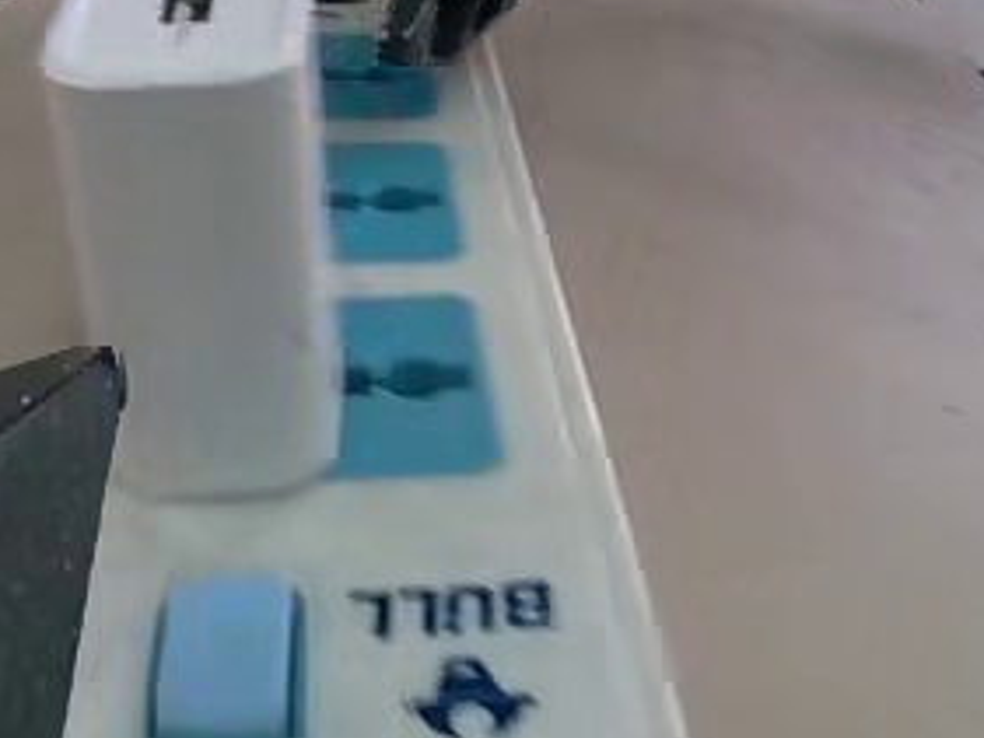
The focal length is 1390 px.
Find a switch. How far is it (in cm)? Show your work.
Position in the image: (218, 676)
Endpoints: (148, 673), (306, 673)
Size in pixels = 306 - 148 = 158 px
Physical size ~ 1.3 cm
Depth = focal length * physical size / size in pixels = 1390 * 1.3 / 158 = 11.4 cm
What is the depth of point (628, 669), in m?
0.123
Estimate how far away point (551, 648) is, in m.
0.125
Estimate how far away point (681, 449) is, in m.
0.200
